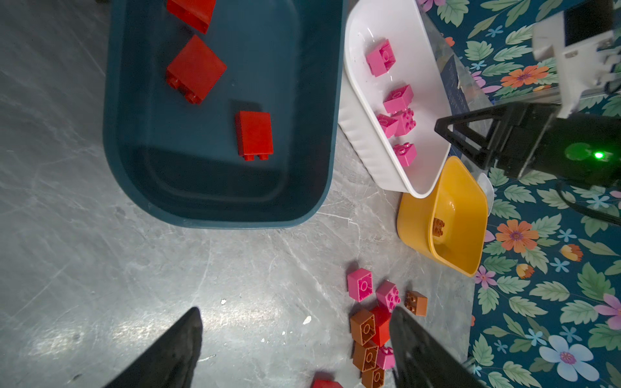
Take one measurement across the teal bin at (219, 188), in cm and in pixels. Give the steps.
Actual size: about 16.5 cm
Opposite edges: (103, 114), (337, 114)
Size in the image = 337 - 103 = 234 px
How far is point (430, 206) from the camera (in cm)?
32.9
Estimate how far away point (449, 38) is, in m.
0.49
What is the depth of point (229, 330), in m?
0.22
